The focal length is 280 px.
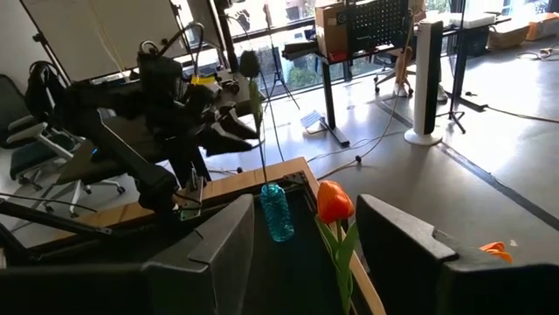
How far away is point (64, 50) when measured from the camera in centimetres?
262.5

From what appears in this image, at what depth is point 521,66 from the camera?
335.5 cm

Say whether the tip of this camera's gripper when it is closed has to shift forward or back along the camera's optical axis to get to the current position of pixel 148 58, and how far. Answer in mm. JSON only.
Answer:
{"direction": "forward", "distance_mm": 367}

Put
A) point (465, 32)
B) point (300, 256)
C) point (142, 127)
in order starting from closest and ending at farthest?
point (300, 256) → point (142, 127) → point (465, 32)

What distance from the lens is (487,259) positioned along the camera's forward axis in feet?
0.202

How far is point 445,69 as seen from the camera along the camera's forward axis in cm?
320.4

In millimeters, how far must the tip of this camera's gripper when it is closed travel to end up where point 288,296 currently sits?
474

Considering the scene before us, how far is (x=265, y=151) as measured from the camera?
279.2 cm

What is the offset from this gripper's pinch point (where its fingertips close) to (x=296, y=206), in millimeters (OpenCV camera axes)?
(19, 106, 616)

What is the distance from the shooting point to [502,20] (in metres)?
2.329

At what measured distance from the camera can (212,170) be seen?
262.7cm

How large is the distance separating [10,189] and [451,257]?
12.852 feet

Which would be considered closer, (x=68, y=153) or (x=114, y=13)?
(x=68, y=153)

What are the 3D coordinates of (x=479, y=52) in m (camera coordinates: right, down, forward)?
(2.783, -1.510, 4.016)

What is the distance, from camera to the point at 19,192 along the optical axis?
2.964 m

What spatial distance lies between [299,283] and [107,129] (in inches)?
22.14

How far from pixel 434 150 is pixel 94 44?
3.202m

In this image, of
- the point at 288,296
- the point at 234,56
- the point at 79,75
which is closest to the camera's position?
the point at 288,296

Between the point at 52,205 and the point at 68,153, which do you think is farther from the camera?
the point at 52,205

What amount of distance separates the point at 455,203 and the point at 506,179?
42.7cm

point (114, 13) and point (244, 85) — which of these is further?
point (114, 13)

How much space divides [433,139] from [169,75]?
2.446 m

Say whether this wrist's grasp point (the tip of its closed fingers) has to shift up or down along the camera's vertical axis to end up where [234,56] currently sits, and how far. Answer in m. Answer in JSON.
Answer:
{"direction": "up", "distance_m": 0.532}

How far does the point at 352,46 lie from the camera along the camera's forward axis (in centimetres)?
218.3

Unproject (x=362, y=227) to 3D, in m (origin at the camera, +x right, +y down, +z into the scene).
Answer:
(0.027, 0.024, 0.099)

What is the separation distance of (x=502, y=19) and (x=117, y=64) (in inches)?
137.65

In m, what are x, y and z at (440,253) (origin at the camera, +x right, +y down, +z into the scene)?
(0.035, 0.021, 0.063)
